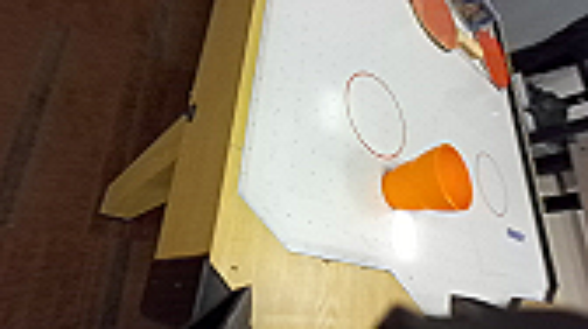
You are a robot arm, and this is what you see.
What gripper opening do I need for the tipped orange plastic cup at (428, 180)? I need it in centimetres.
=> About 6.2 cm, judging by the image.
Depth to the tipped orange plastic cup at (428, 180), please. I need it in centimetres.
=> 34.0 cm, roughly.
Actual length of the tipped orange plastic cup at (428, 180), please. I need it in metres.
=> Estimated 0.100 m.
